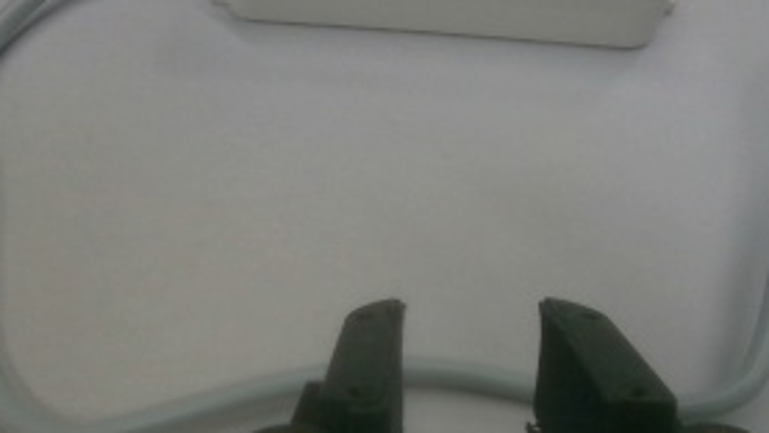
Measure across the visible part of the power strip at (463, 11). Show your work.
Actual span ≈ 16.1 cm
Edge pixels: (231, 11), (670, 11)
Span in pixels = 670 - 231 = 439 px
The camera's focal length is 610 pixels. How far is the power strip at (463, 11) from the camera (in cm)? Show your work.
Depth = focal length × actual span / span in pixels = 610 × 16.1 / 439 = 22.4 cm
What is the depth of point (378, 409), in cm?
7.1
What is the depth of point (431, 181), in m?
0.196
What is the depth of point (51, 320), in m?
0.172
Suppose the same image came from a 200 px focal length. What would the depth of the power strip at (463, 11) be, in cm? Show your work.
Depth = focal length × actual span / span in pixels = 200 × 16.1 / 439 = 7.3 cm
